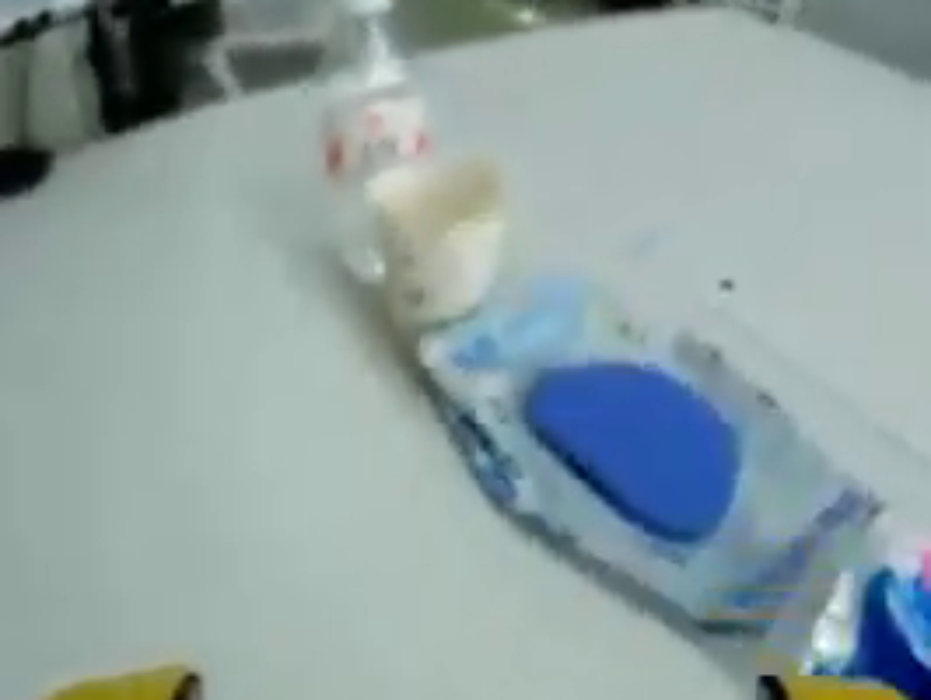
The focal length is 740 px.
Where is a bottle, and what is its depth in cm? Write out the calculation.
Pixel: (376, 113)
Endpoints: (323, 126), (425, 126)
Apparent size = 425 - 323 = 102 px
True size ≈ 5.4 cm
Depth = focal length · true size / apparent size = 740 · 5.4 / 102 = 39.2 cm
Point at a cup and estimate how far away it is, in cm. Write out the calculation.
Pixel: (439, 211)
Endpoints: (429, 166), (459, 317)
Apparent size = √((459 - 429)² + (317 - 166)²) = 154 px
True size ≈ 7.7 cm
Depth = focal length · true size / apparent size = 740 · 7.7 / 154 = 37.0 cm
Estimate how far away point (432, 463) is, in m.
0.324
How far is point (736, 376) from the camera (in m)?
0.335
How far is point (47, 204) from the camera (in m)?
0.552
